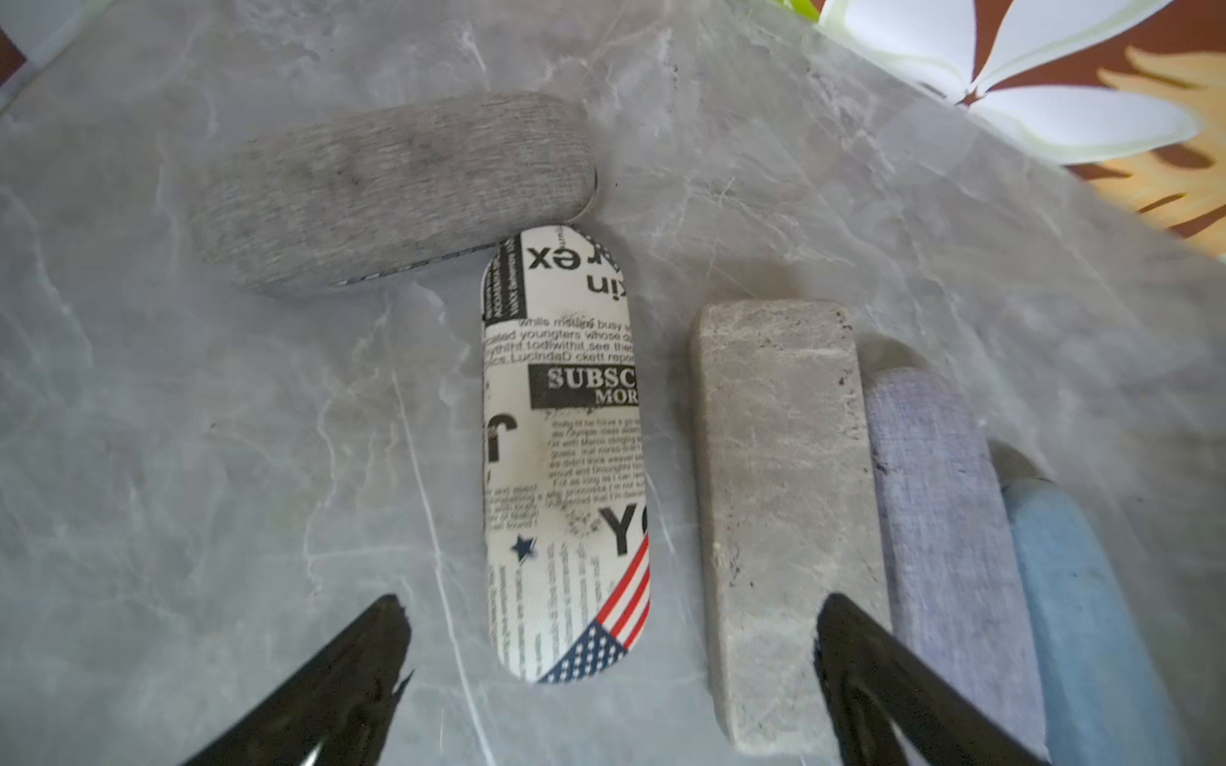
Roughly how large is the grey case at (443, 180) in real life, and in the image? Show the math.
Physical span ~ 15.8 cm
Edges: (192, 235), (591, 149)
Span in pixels = sqrt((591 - 192)**2 + (235 - 149)**2) = 408 px
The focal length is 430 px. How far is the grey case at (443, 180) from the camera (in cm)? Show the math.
Distance from the camera = focal length * physical span / span in pixels = 430 * 15.8 / 408 = 16.7 cm
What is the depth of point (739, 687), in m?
0.156
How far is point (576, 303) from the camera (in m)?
0.167
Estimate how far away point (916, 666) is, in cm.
7.3
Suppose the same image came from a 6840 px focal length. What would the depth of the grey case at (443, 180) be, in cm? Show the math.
Distance from the camera = focal length * physical span / span in pixels = 6840 * 15.8 / 408 = 264.9 cm
